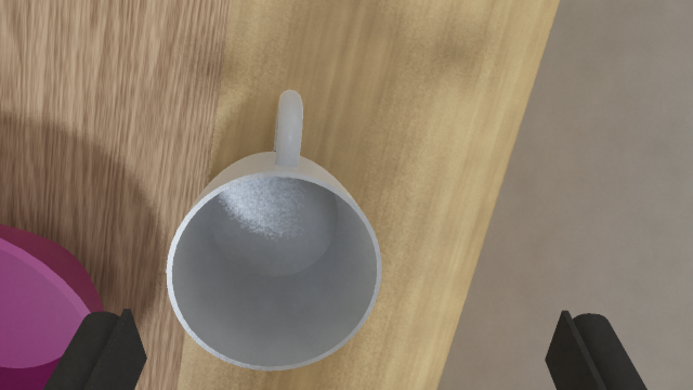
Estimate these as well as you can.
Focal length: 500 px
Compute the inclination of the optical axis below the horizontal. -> 74°
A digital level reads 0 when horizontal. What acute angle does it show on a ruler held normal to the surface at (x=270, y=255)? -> 90°
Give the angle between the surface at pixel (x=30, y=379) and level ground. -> 64°
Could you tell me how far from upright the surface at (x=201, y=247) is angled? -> 6°
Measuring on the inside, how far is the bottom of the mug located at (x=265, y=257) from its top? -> 8.4 cm
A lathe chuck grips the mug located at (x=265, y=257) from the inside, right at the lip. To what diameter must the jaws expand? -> 8.2 cm
